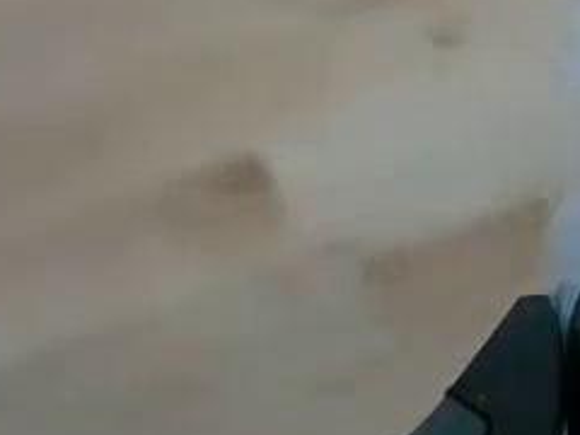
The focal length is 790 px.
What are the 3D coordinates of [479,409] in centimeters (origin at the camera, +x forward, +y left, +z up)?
(6.9, -1.7, -1.7)

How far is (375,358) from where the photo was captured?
307 mm

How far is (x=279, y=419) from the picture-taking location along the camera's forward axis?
0.971 feet

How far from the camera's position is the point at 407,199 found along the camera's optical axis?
322mm

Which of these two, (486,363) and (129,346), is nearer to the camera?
(486,363)

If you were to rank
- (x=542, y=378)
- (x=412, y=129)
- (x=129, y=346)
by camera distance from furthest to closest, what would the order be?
1. (x=412, y=129)
2. (x=129, y=346)
3. (x=542, y=378)

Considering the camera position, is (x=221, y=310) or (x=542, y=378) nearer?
(x=542, y=378)

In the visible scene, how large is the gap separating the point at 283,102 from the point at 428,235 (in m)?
0.079

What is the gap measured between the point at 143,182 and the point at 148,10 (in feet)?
0.220

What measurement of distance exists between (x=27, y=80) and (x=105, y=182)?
0.145ft

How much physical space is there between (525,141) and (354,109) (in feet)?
0.262

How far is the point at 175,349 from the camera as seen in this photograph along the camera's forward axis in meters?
0.294

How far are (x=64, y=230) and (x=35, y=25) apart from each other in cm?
7.6

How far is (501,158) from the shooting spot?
1.099 feet

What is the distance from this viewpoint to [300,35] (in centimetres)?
32.6

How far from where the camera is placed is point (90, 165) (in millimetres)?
301

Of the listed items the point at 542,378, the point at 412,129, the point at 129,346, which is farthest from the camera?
the point at 412,129

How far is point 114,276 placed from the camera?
0.295m

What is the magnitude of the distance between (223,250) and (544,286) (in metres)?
0.136

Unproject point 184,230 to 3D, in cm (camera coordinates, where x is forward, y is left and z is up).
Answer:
(30.2, 3.6, -0.5)

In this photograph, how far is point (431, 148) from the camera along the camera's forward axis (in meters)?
0.329

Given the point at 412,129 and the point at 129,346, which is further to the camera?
the point at 412,129

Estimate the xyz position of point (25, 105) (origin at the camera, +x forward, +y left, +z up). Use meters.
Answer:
(0.300, 0.089, 0.040)
